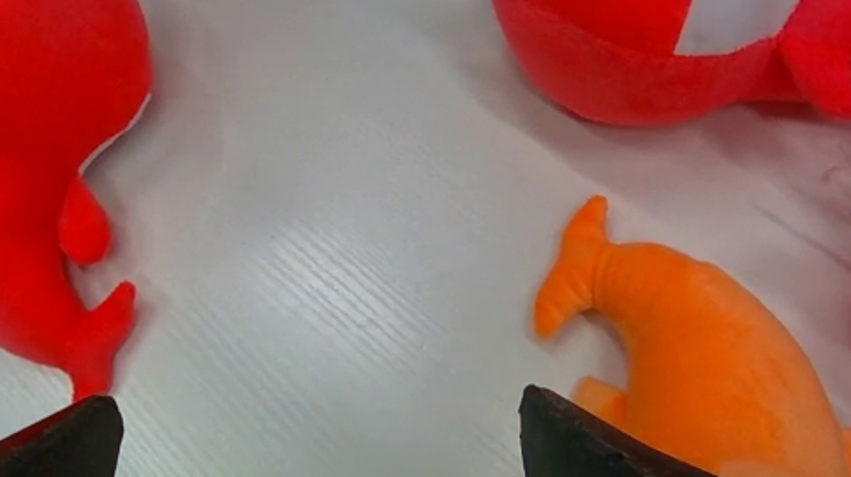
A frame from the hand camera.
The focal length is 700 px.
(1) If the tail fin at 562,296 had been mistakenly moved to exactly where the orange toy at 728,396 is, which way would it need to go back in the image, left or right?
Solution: left
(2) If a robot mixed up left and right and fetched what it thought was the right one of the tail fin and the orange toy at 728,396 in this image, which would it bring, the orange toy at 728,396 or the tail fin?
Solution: the tail fin
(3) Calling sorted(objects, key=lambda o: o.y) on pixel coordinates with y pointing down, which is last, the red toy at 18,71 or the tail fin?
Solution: the tail fin
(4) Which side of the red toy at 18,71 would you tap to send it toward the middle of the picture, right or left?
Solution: left
